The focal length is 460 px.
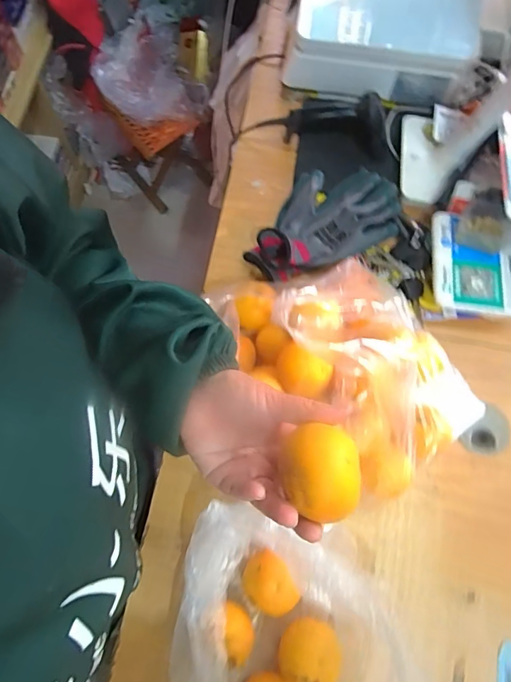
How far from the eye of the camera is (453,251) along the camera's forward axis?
0.610 metres

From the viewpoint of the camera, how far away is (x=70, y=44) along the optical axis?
130.0cm

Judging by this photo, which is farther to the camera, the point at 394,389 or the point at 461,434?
the point at 461,434

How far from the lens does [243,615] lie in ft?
1.538

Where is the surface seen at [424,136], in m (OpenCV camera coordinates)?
(0.246, -0.300, 0.687)

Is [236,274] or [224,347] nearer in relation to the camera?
[224,347]

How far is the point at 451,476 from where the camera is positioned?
555 millimetres

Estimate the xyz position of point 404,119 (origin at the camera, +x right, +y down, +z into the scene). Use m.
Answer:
(0.222, -0.332, 0.701)

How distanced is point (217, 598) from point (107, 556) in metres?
0.234

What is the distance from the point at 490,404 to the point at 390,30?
2.103 feet

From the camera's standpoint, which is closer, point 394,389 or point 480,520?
point 394,389

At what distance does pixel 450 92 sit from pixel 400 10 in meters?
0.187

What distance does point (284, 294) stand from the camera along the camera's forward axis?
1.454ft

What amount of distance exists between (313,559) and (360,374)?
0.179m

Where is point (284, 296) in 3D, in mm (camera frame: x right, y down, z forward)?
(27, -43, 442)

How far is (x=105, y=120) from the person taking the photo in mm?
1596

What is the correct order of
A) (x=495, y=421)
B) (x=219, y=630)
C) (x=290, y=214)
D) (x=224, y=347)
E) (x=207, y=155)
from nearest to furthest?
1. (x=224, y=347)
2. (x=219, y=630)
3. (x=495, y=421)
4. (x=290, y=214)
5. (x=207, y=155)

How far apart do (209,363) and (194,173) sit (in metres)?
1.519

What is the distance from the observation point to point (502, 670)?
49.2cm

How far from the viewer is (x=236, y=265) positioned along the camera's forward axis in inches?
25.17

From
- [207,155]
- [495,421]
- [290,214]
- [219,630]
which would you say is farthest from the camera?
[207,155]

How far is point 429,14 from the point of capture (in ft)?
2.445

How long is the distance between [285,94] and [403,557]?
27.11 inches
